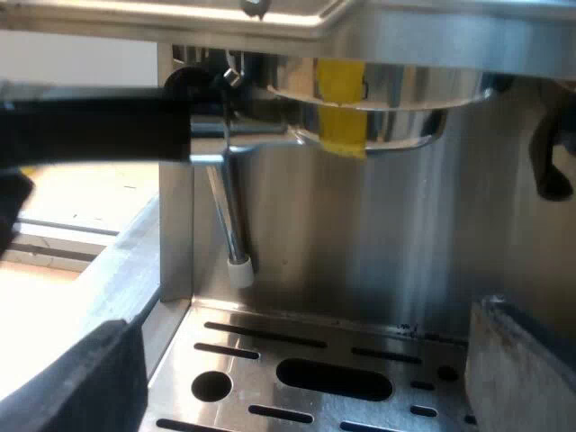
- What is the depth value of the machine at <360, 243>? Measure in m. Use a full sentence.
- Looking through the camera, the machine at <360, 243> is about 0.281 meters away.
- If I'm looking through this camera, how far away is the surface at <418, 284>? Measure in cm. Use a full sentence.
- The estimated depth of the surface at <418, 284> from the camera is 28.6 centimeters.
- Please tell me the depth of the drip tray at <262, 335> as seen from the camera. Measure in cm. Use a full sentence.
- The drip tray at <262, 335> is at a depth of 29.2 centimeters.
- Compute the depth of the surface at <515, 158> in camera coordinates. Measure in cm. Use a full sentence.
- Along the camera's viewing axis, the surface at <515, 158> is 24.8 centimeters out.
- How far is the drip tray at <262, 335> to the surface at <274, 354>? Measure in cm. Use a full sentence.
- The real-world distance between the drip tray at <262, 335> and the surface at <274, 354> is approximately 1.5 centimeters.
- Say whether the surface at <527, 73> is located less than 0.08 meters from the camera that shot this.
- No
